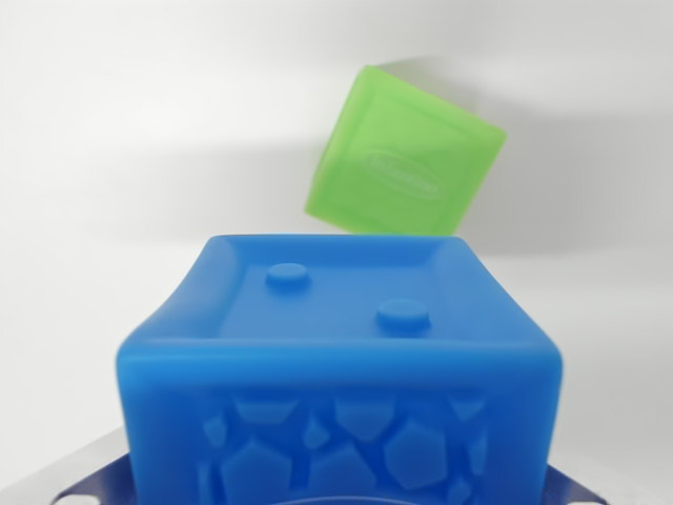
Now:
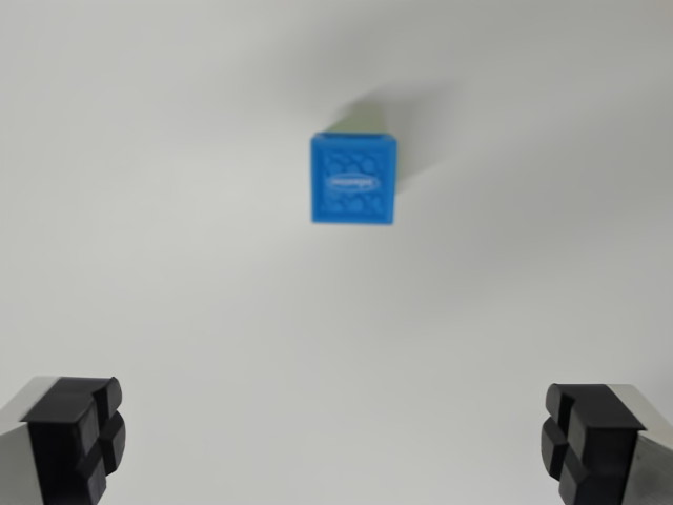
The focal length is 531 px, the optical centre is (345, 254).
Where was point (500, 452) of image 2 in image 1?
out of view
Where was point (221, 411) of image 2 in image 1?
[11, 481]
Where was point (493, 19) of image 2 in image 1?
out of view
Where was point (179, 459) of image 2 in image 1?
out of view
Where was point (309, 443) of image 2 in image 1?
out of view
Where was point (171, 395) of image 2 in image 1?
out of view
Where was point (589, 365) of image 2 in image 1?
out of view
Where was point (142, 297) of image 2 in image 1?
out of view
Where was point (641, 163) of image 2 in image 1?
out of view
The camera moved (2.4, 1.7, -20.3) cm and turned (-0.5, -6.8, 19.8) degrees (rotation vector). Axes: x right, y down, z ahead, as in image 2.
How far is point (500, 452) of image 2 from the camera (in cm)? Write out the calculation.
In image 1: out of view, so can't triangulate
Depth ≈ 51.5 cm
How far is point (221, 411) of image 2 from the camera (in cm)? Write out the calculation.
In image 1: (11, 481)
Lens distortion: small
Without the rotation = (11, 481) rotated by (0.5, 6.8, -19.8) degrees = (181, 547)
Disparity in y = 547 − 411 = 136 px
Pixels from centre = 547 − 254 = 293 px
Depth = (focal length × move down − pixels from centre × move ahead) / disparity = (531 × 1.7 − 293 × (-20.3)) / 136 = (902.7 − (-5947.9)) / 136 = 6850.6 / 136 = 50.4 cm
